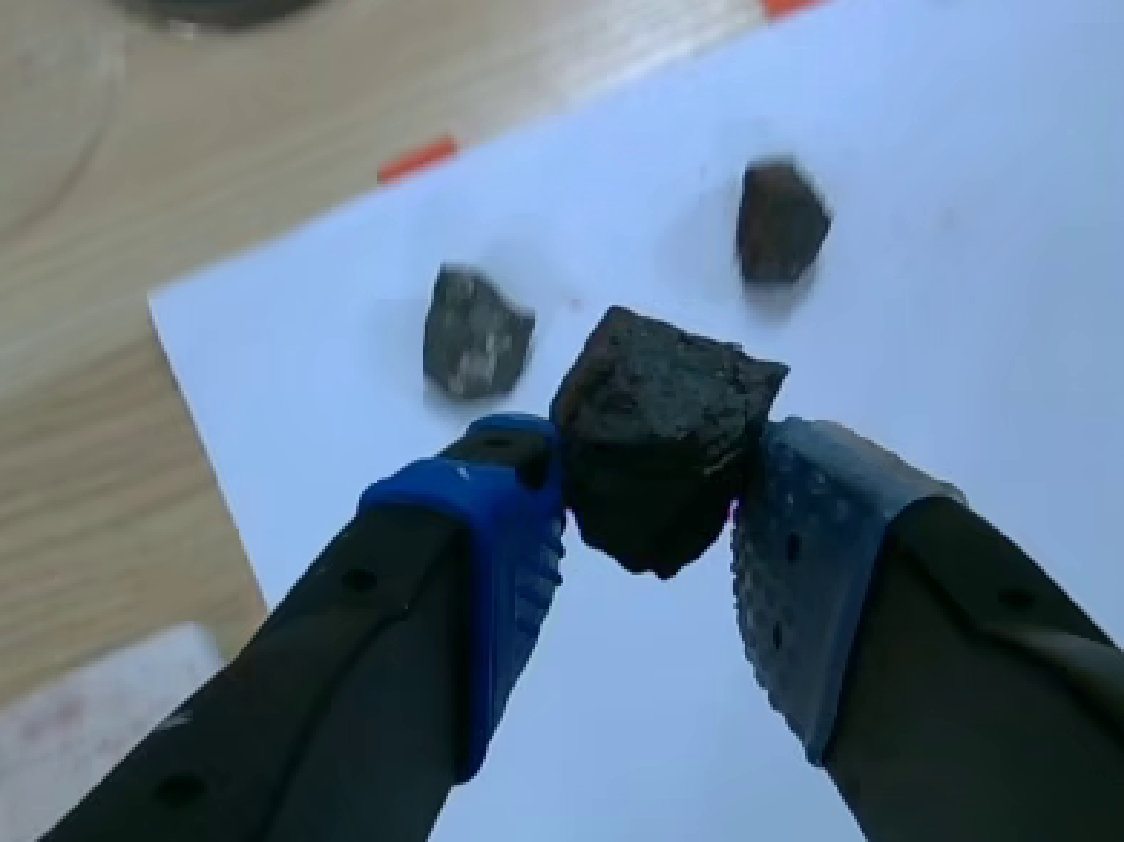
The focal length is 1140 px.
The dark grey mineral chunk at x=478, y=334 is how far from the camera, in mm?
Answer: Looks like 234 millimetres.
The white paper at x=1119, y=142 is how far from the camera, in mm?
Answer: Looks like 255 millimetres.
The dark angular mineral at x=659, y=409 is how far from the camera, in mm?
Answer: Looks like 117 millimetres.
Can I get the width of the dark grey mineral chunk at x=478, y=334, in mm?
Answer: Something like 21 millimetres.
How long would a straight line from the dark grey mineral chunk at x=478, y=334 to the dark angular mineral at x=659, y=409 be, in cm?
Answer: They're about 12.1 centimetres apart.
